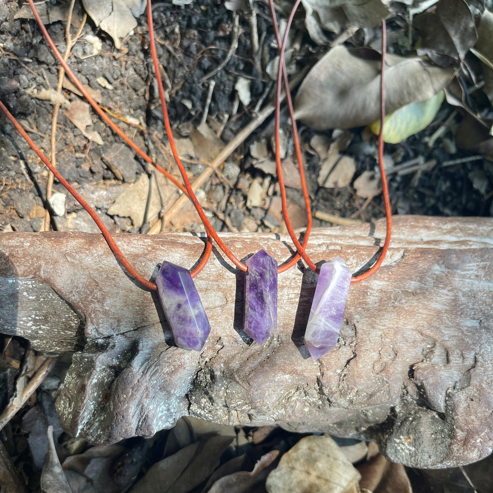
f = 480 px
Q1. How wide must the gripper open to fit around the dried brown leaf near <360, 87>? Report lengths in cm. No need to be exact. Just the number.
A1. 3

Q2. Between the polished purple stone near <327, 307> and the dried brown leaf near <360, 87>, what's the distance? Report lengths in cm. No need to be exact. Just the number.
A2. 10

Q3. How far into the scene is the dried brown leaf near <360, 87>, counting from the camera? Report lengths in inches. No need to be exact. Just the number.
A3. 8

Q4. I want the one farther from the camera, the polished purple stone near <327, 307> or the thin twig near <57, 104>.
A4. thin twig

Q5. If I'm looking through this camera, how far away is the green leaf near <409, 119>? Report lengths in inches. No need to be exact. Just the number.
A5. 8

